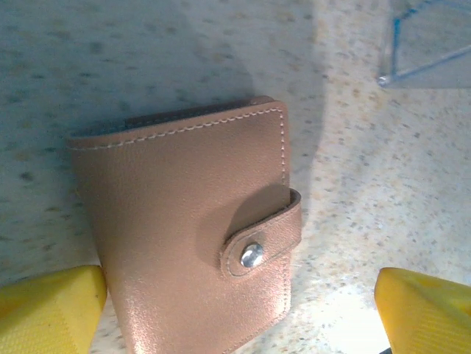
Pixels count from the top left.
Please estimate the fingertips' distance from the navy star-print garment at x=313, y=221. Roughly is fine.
I don't see the navy star-print garment anywhere in the frame.
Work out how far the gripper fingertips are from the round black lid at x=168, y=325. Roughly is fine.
I can't spot any round black lid.
up or down in the picture so the gripper points at the card holder at x=185, y=222
up
